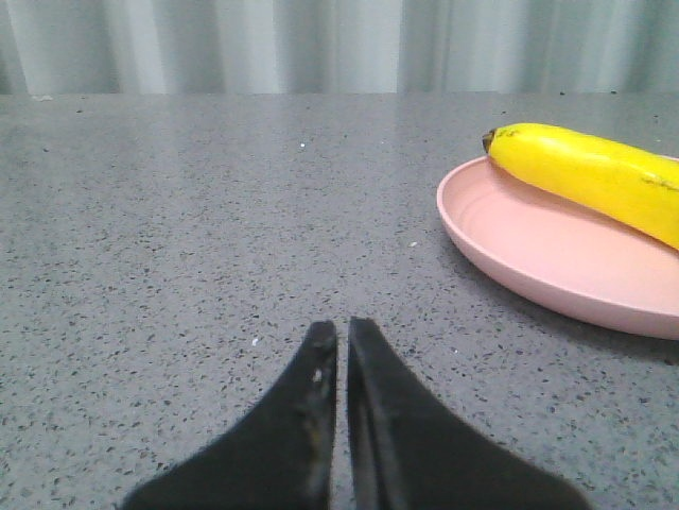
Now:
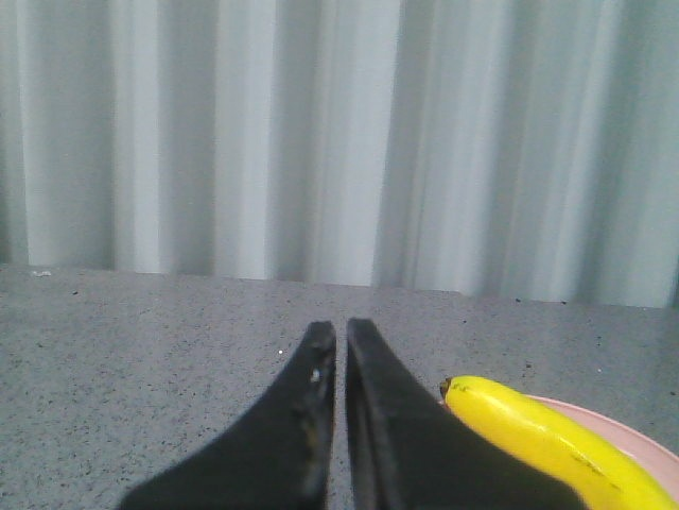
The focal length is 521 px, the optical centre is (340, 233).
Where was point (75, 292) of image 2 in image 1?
[79, 111]
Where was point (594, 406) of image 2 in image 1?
hidden
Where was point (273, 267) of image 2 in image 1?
[288, 78]
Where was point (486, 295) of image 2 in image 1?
[526, 92]
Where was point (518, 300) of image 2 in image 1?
[562, 93]
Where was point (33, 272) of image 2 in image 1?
[33, 97]
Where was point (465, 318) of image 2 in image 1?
[504, 110]
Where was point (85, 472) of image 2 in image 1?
[101, 238]
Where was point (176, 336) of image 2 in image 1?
[189, 138]
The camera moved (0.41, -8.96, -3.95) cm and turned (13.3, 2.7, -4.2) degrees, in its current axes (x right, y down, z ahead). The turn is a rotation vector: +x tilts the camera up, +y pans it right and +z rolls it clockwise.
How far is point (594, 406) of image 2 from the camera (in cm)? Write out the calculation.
Match in image 1: hidden, so can't triangulate
Depth by eye ≈ 47.2 cm
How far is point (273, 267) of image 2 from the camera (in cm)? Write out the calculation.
Match in image 1: (288, 78)
Lens distortion: small
Without the rotation = (288, 78) rotated by (-13.3, -2.7, 4.2) degrees = (272, 199)
Parallax in y = 199 - 267 = -68 px
Pixels from centre = 199 - 233 = -34 px
Depth = (focal length × move down - pixels from centre × move ahead) / parallax = (521 × (-8.96) - (-34) × (-3.95)) / (-68) = (-4668.16 - 134.3) / (-68) = -4802.46 / (-68) = 70.6 cm
